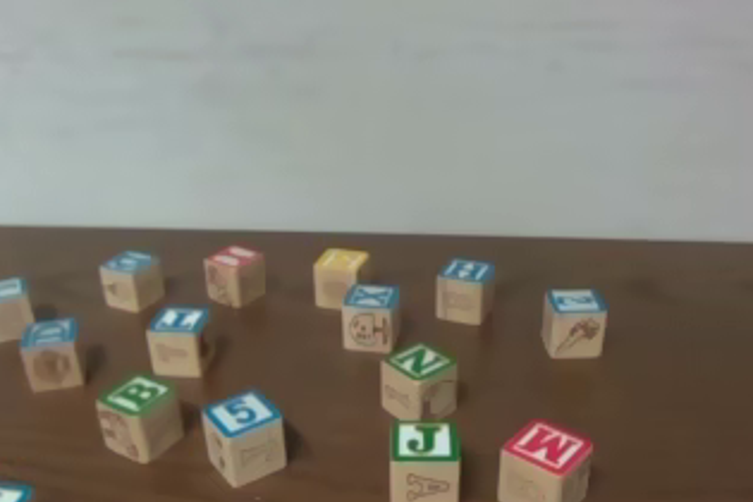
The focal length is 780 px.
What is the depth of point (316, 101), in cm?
57.6
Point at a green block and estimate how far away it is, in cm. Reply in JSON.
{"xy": [424, 443], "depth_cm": 34.4}
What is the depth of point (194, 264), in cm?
58.6
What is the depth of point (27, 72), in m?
0.601
